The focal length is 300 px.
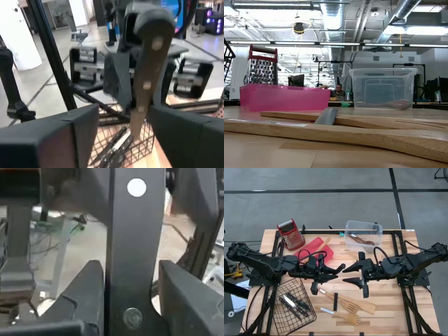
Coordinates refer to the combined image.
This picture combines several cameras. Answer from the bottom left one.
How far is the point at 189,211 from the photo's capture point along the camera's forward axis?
0.452ft

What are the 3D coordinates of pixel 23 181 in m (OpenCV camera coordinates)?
(-0.056, -0.045, 0.187)

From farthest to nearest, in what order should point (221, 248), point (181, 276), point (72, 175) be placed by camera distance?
point (221, 248), point (72, 175), point (181, 276)

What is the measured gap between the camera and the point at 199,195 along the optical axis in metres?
0.13

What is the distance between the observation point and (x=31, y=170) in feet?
0.61

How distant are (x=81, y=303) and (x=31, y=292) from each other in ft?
1.89

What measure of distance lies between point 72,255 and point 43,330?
3139 mm

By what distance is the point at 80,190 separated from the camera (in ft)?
0.48

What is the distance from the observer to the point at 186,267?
24.40 inches

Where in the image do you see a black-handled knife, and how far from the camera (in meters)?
[128,193], 0.091 meters

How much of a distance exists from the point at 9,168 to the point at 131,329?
0.443ft

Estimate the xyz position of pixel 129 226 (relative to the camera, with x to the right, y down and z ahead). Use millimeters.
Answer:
(5, -8, 91)

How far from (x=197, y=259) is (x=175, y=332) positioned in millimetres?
546

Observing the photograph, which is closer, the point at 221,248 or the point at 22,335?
the point at 22,335

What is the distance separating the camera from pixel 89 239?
366.0 cm

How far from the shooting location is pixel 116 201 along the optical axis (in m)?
0.09

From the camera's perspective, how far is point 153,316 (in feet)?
0.30

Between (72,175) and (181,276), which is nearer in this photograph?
(181,276)
